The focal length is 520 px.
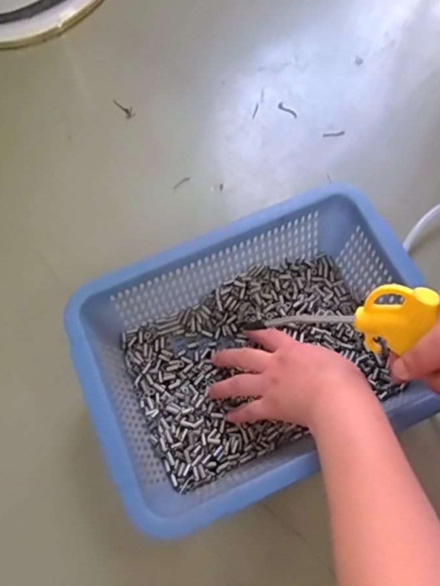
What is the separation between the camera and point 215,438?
1.614 feet

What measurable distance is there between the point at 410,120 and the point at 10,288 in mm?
523

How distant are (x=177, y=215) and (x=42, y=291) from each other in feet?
0.583

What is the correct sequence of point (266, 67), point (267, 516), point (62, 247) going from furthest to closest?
1. point (266, 67)
2. point (62, 247)
3. point (267, 516)

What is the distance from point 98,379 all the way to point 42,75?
0.467 meters

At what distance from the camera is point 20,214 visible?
624mm

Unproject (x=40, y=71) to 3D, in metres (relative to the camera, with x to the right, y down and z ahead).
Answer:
(-0.242, -0.299, 0.702)

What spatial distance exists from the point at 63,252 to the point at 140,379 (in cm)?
19.6

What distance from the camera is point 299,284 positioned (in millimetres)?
537

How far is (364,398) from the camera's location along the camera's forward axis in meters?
0.372

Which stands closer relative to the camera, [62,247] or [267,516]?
[267,516]

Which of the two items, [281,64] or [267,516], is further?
[281,64]

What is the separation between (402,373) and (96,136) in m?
0.486

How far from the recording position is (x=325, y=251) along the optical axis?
1.821ft

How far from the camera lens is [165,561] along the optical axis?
466 mm

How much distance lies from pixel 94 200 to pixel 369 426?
434 millimetres

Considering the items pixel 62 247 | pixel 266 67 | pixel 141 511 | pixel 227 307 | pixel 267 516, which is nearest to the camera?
pixel 141 511

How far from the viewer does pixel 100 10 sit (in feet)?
2.508

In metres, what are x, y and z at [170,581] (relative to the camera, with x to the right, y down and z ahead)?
(-0.044, 0.258, 0.459)

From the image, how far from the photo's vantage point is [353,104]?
661 millimetres

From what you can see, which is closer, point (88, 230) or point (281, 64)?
point (88, 230)

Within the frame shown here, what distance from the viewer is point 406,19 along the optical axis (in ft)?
2.335

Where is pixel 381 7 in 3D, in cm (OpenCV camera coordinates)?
(22.9, -40.4, 72.8)
